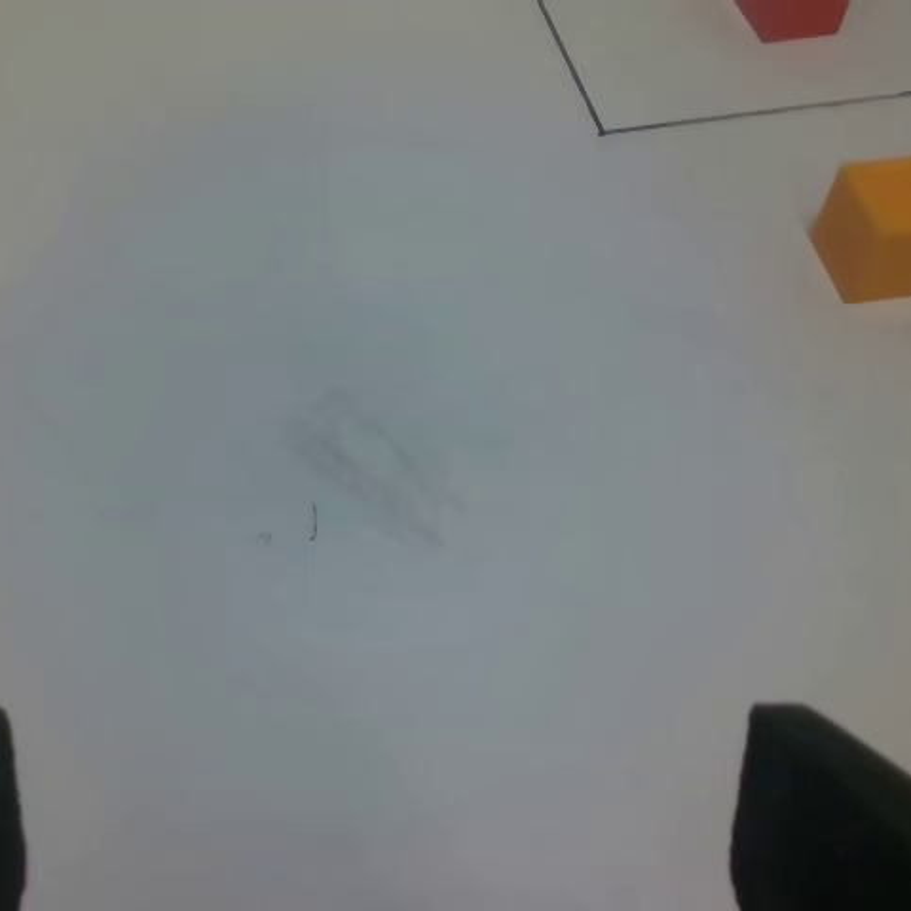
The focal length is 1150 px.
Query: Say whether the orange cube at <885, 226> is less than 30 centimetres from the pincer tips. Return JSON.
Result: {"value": false}
